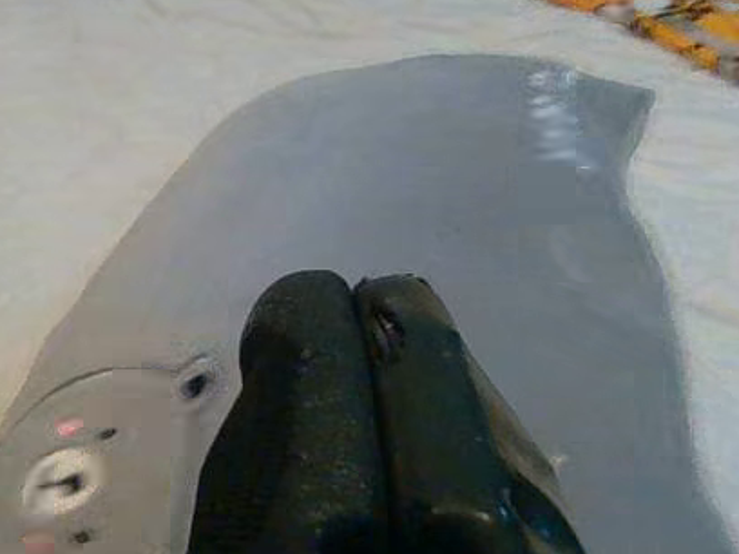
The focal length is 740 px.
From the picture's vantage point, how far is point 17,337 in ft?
1.362

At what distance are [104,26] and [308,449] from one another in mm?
859

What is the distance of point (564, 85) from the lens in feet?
1.201

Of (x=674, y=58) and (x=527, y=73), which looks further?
(x=674, y=58)

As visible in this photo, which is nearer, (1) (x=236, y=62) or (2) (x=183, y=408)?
(2) (x=183, y=408)

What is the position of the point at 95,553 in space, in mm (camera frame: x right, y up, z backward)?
(-69, -69, -182)

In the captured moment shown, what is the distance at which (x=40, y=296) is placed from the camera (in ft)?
1.456

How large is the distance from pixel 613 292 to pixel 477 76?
148 millimetres

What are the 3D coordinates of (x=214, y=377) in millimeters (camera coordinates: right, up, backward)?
(-44, -29, -207)

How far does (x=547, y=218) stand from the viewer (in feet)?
0.867

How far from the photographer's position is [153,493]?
0.187m

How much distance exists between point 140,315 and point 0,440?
5.5 cm

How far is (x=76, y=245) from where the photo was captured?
0.487 m

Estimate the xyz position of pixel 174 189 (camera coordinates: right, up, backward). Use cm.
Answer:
(-8.0, 3.6, -30.0)

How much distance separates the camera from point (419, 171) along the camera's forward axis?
0.918 feet

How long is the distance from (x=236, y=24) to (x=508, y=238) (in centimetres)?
66.8

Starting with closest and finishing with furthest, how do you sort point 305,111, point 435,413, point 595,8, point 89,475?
point 435,413 < point 89,475 < point 305,111 < point 595,8

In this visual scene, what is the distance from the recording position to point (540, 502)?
2.64 inches

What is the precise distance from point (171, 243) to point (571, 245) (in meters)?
0.138

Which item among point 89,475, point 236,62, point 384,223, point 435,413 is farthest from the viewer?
point 236,62

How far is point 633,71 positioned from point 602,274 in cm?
56.9

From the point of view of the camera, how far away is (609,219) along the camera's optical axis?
0.894 feet

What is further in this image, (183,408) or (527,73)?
(527,73)
